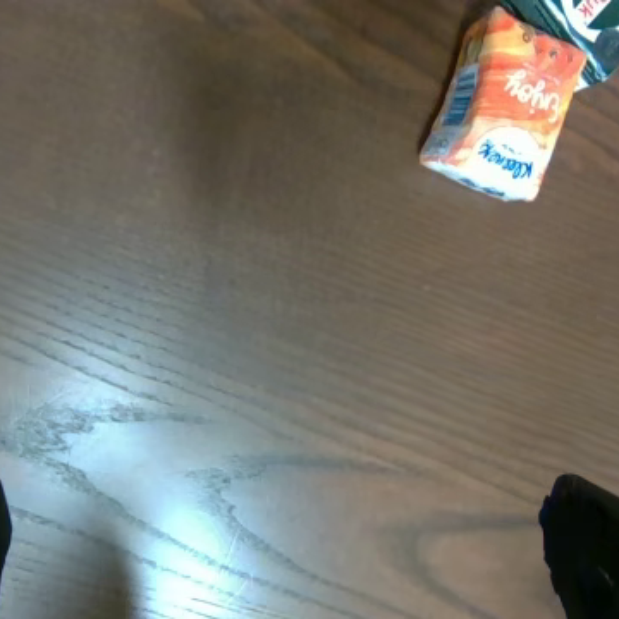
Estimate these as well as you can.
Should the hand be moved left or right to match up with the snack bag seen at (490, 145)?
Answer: Right.
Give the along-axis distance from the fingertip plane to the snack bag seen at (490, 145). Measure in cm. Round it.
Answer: 19 cm.
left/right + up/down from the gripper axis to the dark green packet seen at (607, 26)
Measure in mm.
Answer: Right 154 mm and up 78 mm.
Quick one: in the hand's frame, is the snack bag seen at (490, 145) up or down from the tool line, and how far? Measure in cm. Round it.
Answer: Up 3 cm.
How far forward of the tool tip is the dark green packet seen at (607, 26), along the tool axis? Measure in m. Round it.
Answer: 0.21 m.
